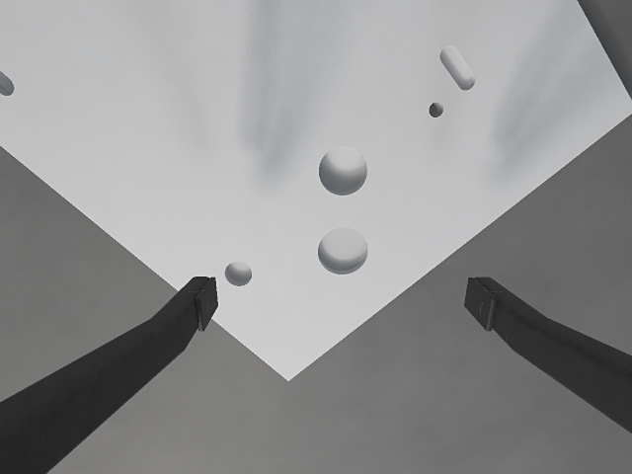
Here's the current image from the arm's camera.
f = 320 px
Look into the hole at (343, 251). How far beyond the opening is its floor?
About 0.004 metres
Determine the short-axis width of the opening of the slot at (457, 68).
About 0.007 metres
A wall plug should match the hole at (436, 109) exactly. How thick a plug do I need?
About 0.006 metres
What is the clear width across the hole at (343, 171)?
About 0.021 metres
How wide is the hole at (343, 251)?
About 0.023 metres
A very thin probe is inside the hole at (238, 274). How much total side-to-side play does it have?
About 0.013 metres
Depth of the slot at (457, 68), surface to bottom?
About 0.003 metres
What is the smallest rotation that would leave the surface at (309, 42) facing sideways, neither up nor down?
About 90°
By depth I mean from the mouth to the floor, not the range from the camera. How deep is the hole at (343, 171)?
About 0.007 metres
